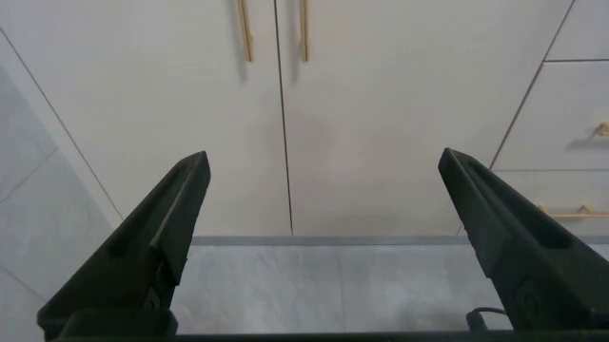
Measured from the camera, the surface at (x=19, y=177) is 0.472m away.
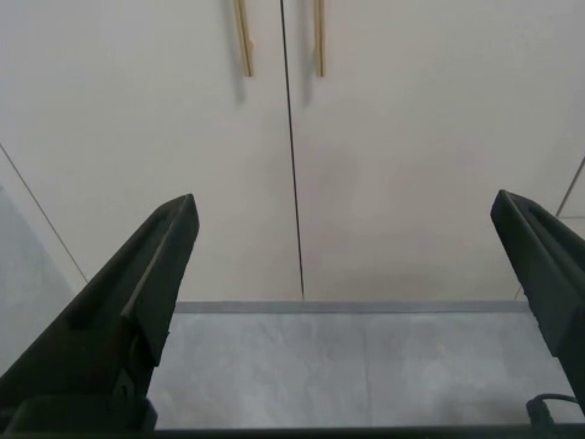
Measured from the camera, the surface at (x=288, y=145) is 0.504m away.
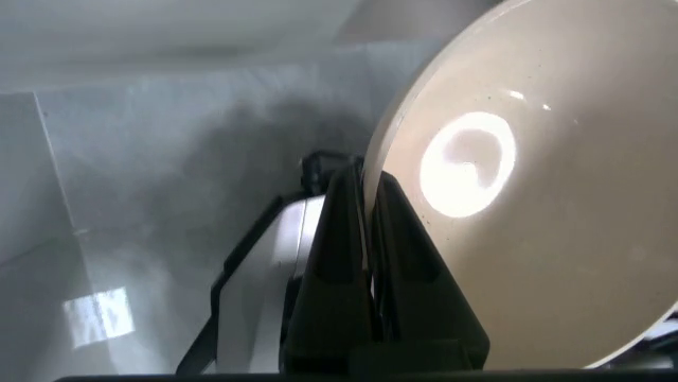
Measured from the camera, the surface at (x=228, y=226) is 0.622m away.
